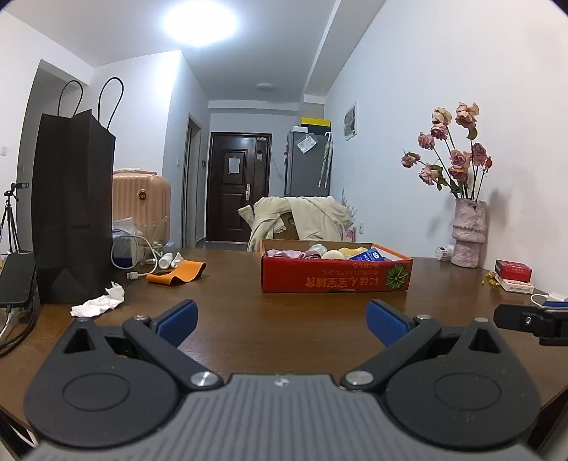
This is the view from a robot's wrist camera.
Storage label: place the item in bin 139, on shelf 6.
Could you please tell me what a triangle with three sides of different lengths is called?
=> A scalene triangle
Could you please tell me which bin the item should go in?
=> Bin 139
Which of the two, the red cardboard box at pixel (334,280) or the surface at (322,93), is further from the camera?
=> The surface at (322,93).
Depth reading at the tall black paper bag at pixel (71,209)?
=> 0.32 m.
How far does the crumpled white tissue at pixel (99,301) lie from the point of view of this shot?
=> 0.34 m.
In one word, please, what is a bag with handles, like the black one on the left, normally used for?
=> Carrying
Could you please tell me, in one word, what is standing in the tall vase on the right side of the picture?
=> Flowers
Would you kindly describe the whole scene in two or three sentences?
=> A brown tabletop in a white-walled room holds a red box full of assorted items, with a light-coloured garment draped near its back. A tall black bag stands on the left and a vase of pinkish flowers stands on the right. A dark door is visible in the background, and black gripper fingers with blue parts reach in from the bottom.
